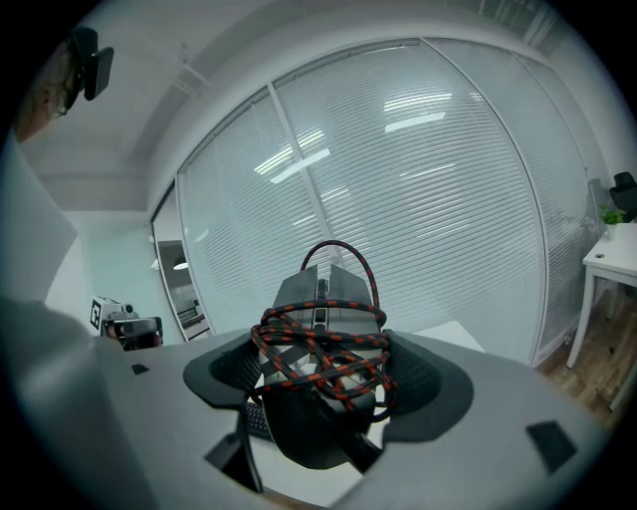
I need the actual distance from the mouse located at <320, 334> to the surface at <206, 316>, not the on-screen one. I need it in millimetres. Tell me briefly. Estimated: 1416 mm.
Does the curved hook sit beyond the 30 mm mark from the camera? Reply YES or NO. I don't see the curved hook anywhere in the frame.
